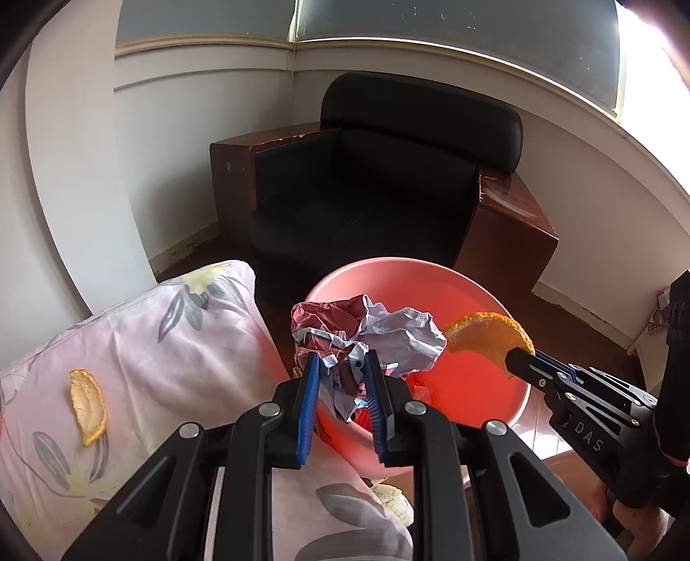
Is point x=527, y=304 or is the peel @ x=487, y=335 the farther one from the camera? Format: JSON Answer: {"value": "point x=527, y=304"}
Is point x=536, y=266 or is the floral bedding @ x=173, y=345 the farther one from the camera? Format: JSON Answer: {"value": "point x=536, y=266"}
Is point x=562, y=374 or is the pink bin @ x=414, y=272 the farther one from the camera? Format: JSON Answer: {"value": "pink bin @ x=414, y=272"}
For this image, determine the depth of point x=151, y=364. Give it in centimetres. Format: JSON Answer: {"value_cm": 19.8}
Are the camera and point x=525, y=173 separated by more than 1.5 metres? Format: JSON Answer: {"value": false}
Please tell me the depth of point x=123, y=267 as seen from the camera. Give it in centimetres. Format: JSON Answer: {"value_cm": 62.1}
